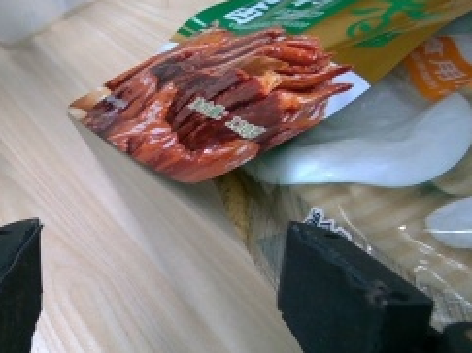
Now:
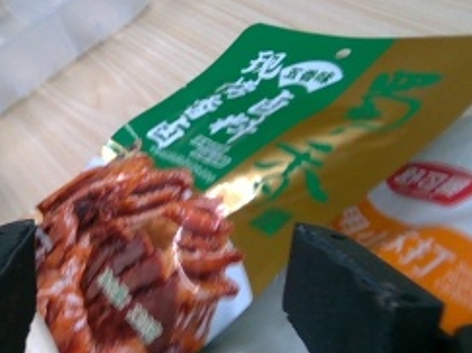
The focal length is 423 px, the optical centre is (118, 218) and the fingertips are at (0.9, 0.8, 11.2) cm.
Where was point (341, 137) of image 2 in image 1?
out of view
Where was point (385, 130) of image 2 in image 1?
out of view
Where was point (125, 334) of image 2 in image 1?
[224, 139]
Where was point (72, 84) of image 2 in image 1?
out of view
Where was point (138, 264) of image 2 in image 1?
[234, 88]
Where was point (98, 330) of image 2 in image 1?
[192, 141]
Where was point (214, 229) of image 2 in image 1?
[313, 59]
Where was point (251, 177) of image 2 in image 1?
[348, 21]
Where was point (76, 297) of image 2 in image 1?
[162, 129]
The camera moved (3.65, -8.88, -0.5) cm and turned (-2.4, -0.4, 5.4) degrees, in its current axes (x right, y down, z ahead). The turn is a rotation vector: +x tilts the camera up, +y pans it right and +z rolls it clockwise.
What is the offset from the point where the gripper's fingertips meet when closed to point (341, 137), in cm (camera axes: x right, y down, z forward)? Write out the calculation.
Same point in image 1: out of view, so can't triangulate
Estimated depth ≈ 18.7 cm
Right of the camera = (x - centre x) × depth / focal length = (341 - 118) × 18.7 / 423 = 9.9 cm
Down from the camera = (y - centre y) × depth / focal length = (137 - 218) × 18.7 / 423 = -3.6 cm
From the fingertips = (right, down, depth) - fingertips = (9.9, -3.6, 18.7) - (0.9, 0.8, 11.2) = (9.0, -4.4, 7.5) cm
If I closed now, would that point be between the fingertips? no
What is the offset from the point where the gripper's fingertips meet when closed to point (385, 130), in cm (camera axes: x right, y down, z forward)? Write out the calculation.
Same point in image 1: out of view, so can't triangulate
Estimated depth ≈ 18.0 cm
Right of the camera = (x - centre x) × depth / focal length = (385 - 118) × 18.0 / 423 = 11.4 cm
Down from the camera = (y - centre y) × depth / focal length = (130 - 218) × 18.0 / 423 = -3.7 cm
From the fingertips = (right, down, depth) - fingertips = (11.4, -3.7, 18.0) - (0.9, 0.8, 11.2) = (10.5, -4.5, 6.8) cm
If I closed now, would that point be between the fingertips? no
